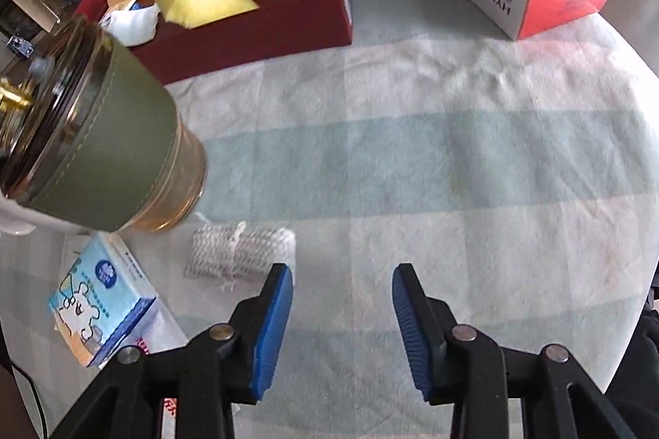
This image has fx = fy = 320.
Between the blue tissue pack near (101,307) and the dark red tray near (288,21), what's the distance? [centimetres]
19.5 cm.
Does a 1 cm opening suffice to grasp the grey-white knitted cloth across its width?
No.
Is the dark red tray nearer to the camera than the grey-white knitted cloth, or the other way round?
The grey-white knitted cloth.
